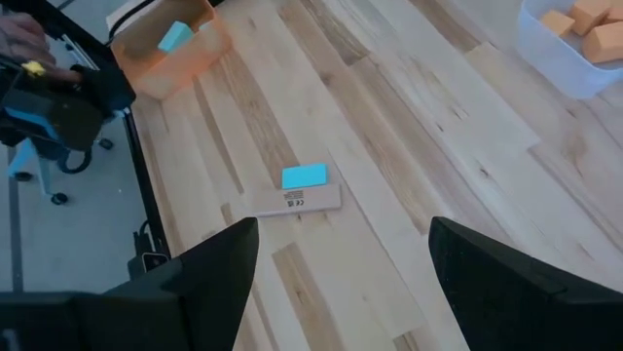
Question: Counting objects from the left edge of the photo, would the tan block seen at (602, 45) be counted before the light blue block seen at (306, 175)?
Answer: no

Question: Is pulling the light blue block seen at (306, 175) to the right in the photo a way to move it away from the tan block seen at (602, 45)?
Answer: no

